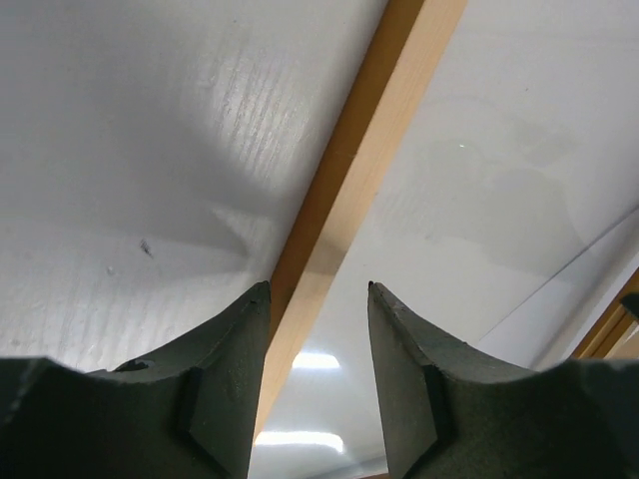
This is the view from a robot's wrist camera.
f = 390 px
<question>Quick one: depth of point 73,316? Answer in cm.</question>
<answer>12.8 centimetres</answer>
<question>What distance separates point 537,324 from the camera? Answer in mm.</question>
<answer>332 millimetres</answer>
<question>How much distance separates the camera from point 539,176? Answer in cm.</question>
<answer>22.0 centimetres</answer>
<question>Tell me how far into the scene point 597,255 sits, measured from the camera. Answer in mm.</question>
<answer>319 millimetres</answer>
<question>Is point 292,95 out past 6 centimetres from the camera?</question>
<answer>yes</answer>
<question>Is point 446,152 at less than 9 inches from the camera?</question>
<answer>yes</answer>
